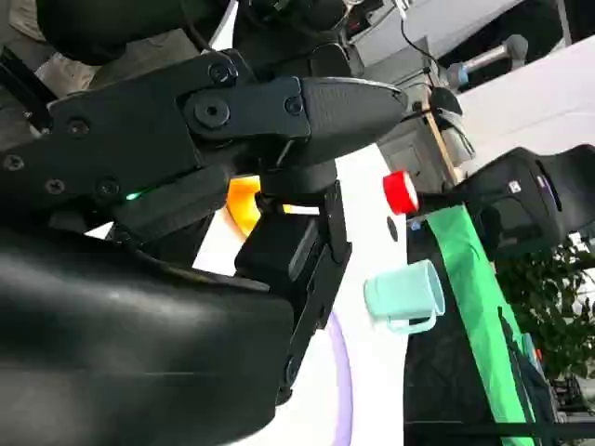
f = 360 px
From the camera, how far is the surface at (204, 253), in centimetres? -> 29
